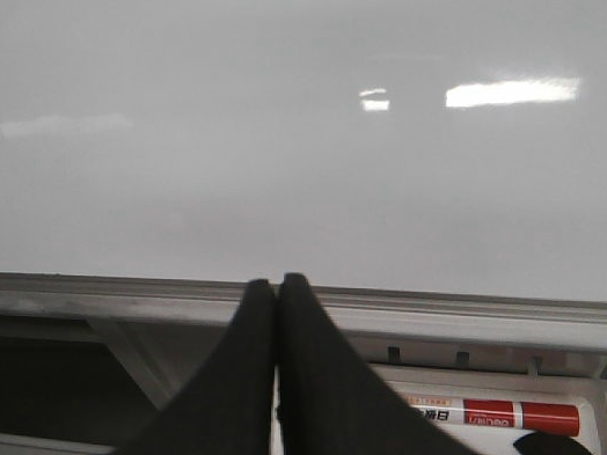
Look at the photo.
Q: What's the left-right and up-down distance between where the gripper is pointing and the red marker at <543, 417>?
A: 16 cm to the left / 19 cm up B: 16 cm to the left / 19 cm down C: 16 cm to the right / 19 cm down D: 16 cm to the right / 19 cm up
A: C: 16 cm to the right / 19 cm down
Q: What's the remaining forward stroke to the red marker at <543, 417>?
A: 16 cm B: 10 cm C: 6 cm
A: A: 16 cm
